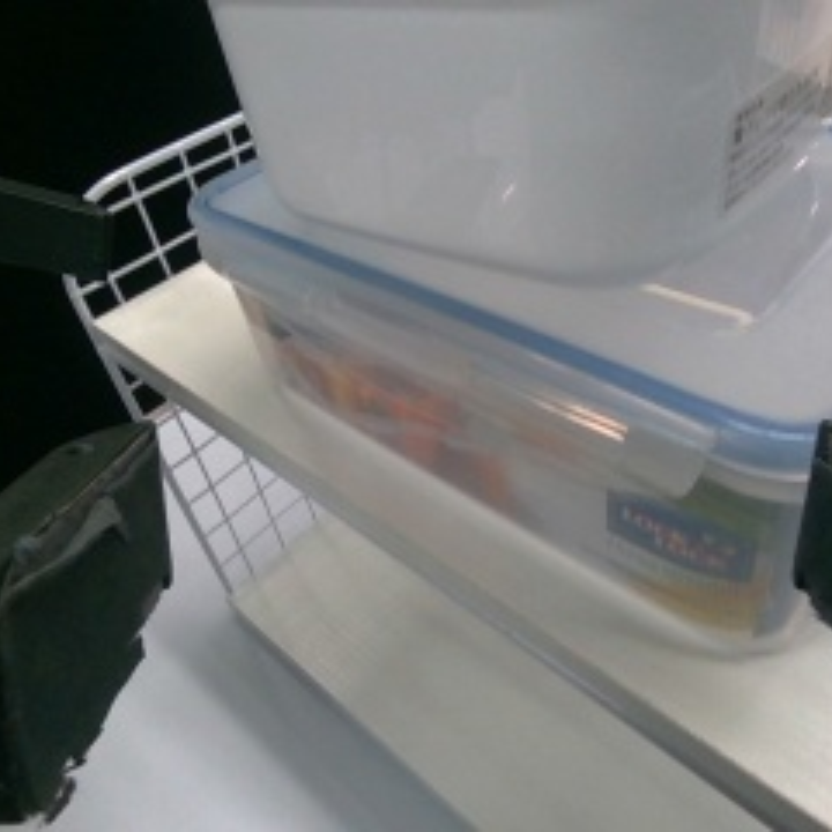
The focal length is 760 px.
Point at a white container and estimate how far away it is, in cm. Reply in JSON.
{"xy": [549, 140], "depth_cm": 12.4}
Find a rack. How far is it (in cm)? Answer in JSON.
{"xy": [487, 656], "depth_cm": 37.5}
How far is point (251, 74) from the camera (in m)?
0.160
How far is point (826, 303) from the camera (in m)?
0.138
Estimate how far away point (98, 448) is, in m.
0.087
